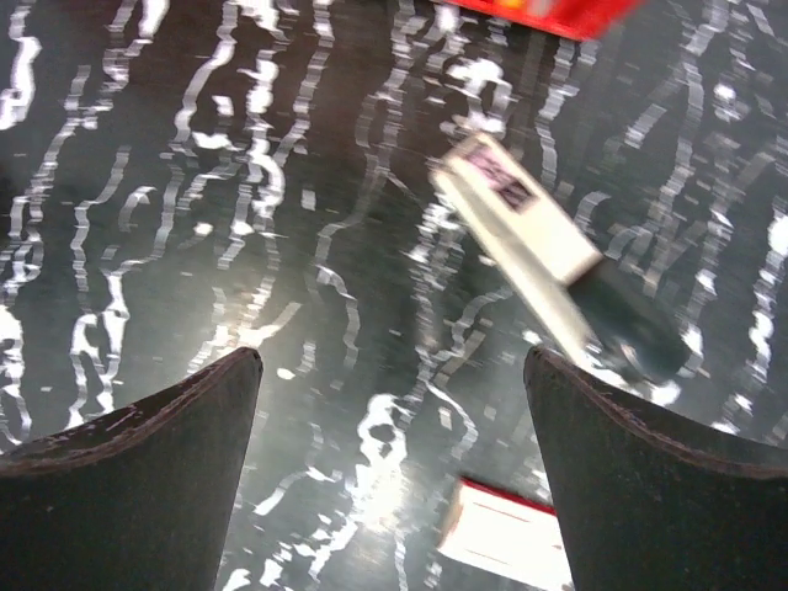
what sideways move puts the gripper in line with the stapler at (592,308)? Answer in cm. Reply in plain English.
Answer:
The lateral move that lines the hand up with the stapler at (592,308) is 8.7 cm right.
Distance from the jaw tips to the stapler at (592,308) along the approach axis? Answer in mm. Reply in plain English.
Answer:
The forward distance from the fingertips along the approach axis to the stapler at (592,308) is 51 mm.
